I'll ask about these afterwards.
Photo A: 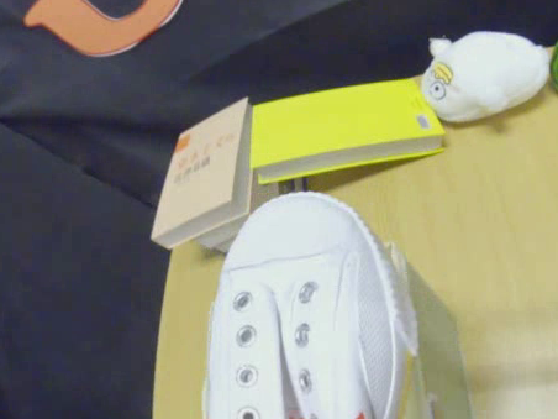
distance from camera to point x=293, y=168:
519 mm
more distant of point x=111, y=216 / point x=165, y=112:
point x=111, y=216
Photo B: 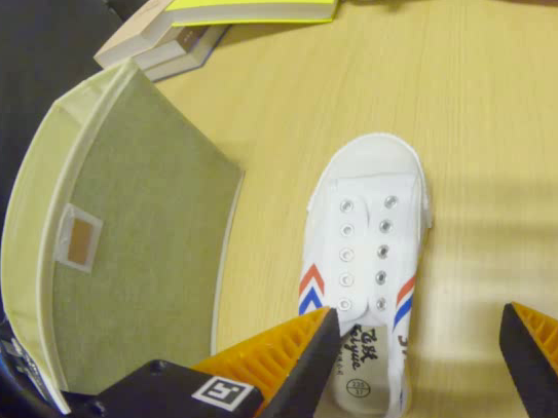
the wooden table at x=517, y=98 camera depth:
206 mm
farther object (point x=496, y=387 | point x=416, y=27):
point x=416, y=27
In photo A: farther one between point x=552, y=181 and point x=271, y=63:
point x=271, y=63
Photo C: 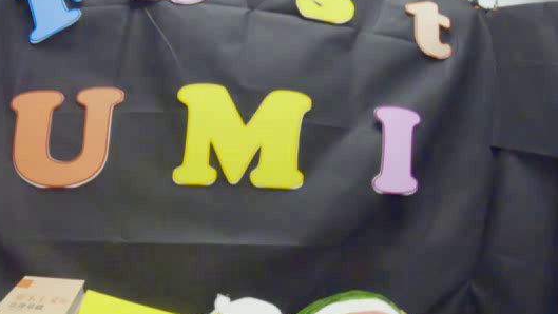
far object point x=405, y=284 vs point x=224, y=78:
point x=405, y=284
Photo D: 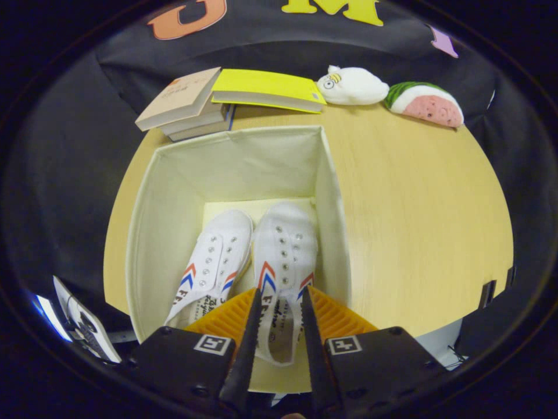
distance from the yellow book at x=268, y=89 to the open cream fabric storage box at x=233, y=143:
259 mm
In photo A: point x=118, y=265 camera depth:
966 mm
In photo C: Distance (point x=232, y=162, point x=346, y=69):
431 mm
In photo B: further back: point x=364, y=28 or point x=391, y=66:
point x=364, y=28
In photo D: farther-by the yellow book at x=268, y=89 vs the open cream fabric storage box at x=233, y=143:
141 mm
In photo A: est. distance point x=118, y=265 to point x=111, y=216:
144 mm
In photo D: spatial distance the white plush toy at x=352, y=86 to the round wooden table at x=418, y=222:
373 mm
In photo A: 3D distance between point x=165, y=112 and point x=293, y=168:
469 mm
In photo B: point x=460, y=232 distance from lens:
196 mm
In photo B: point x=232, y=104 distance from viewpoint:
397 mm
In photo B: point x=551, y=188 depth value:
167 mm
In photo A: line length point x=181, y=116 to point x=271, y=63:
244 mm
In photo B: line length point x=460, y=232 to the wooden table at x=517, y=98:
146 mm
